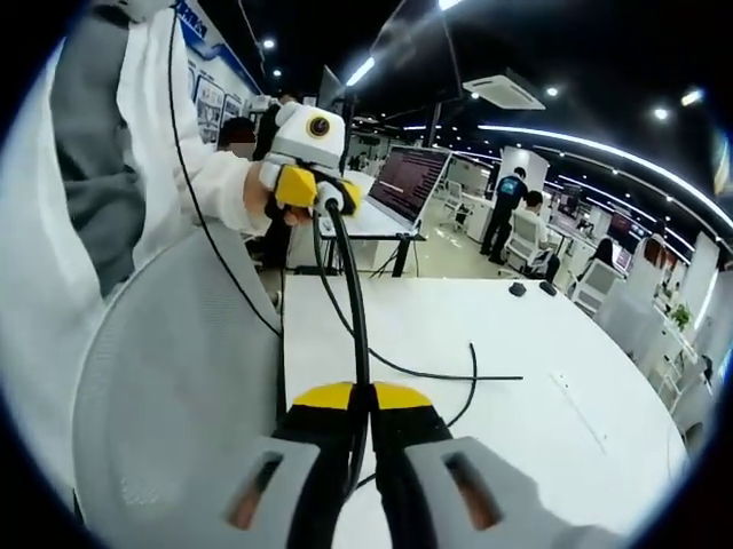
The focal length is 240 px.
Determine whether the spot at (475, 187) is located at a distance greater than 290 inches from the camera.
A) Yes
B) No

B) No

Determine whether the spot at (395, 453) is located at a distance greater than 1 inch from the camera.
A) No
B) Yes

B) Yes

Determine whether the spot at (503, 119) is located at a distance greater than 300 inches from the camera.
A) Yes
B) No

B) No

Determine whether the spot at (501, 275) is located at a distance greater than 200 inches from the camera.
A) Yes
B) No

B) No

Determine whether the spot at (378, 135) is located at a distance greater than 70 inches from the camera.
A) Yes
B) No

A) Yes

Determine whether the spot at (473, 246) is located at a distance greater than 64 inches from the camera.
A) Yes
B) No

A) Yes

